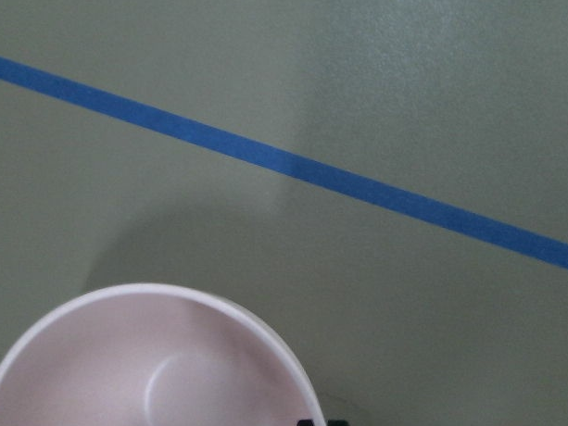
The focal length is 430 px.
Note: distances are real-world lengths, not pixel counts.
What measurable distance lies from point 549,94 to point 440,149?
2.02 inches

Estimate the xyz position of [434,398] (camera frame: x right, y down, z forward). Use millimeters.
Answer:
(65, 80, 184)

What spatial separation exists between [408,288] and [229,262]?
79 millimetres

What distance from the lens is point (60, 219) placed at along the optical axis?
198 millimetres

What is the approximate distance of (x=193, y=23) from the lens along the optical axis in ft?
0.64

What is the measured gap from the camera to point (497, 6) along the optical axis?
0.605 ft

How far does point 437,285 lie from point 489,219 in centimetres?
3.6

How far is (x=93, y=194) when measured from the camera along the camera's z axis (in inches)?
7.76

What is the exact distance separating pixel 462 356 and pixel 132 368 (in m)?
0.14

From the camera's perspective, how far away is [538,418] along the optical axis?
0.593ft

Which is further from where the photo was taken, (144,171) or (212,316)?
(144,171)

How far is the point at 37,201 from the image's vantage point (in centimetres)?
19.9

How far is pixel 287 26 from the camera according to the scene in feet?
0.63

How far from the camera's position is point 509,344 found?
7.17 inches

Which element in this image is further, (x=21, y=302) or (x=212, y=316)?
(x=21, y=302)

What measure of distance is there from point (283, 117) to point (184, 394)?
0.424 ft

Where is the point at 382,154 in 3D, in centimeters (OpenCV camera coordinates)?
(4.3, -2.6, 18.7)

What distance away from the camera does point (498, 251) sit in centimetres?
18.3

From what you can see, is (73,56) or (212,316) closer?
(212,316)

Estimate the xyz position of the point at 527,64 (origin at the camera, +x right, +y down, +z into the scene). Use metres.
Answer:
(0.105, -0.064, 0.183)

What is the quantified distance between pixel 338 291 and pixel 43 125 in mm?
156
